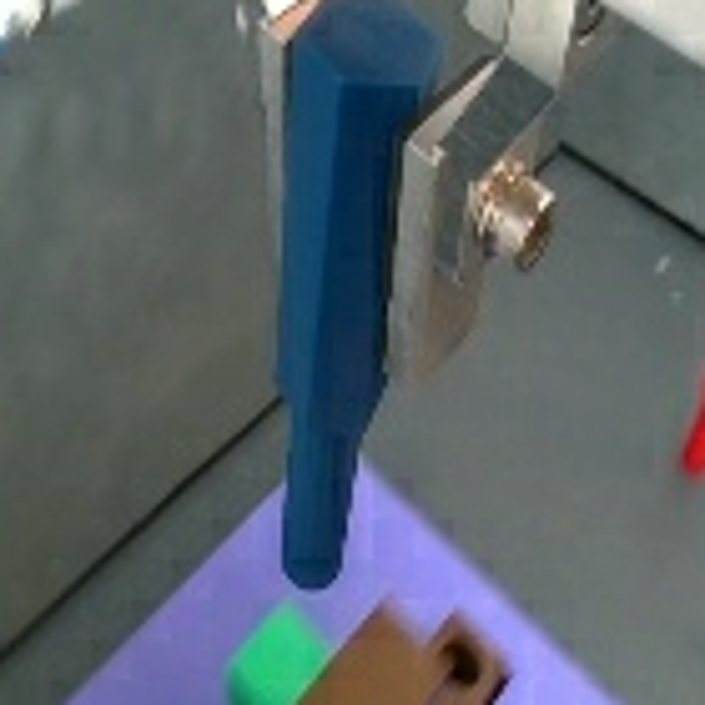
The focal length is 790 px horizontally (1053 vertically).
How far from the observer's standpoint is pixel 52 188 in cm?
42.3

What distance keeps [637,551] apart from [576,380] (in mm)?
107

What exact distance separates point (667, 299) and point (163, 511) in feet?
1.240

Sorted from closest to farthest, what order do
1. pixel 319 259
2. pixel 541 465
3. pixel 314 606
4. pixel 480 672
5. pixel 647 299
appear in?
pixel 319 259, pixel 480 672, pixel 314 606, pixel 541 465, pixel 647 299

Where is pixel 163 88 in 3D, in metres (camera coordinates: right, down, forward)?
(-0.111, -0.115, 0.467)

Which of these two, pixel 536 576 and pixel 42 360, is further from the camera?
pixel 536 576

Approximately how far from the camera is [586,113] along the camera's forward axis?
67.8 cm

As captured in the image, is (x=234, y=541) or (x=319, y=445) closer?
(x=319, y=445)

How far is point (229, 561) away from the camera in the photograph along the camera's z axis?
0.369 m

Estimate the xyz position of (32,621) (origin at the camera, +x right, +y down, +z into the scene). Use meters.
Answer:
(-0.167, 0.105, 0.396)

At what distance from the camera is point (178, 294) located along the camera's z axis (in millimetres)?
461

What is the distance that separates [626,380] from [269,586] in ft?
0.956

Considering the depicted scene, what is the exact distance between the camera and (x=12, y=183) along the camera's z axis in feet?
1.346

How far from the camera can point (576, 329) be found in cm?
56.4

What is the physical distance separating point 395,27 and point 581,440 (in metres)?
0.409

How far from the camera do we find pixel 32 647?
0.396 meters

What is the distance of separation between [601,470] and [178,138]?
29.7cm

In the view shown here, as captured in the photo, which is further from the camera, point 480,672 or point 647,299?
point 647,299

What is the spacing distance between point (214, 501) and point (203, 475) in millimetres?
16

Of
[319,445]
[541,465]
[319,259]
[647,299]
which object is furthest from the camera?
[647,299]

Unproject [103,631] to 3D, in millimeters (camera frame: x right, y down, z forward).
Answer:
(-132, 111, 404)

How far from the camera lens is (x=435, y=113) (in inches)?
4.49

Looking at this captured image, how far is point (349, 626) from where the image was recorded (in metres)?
0.354
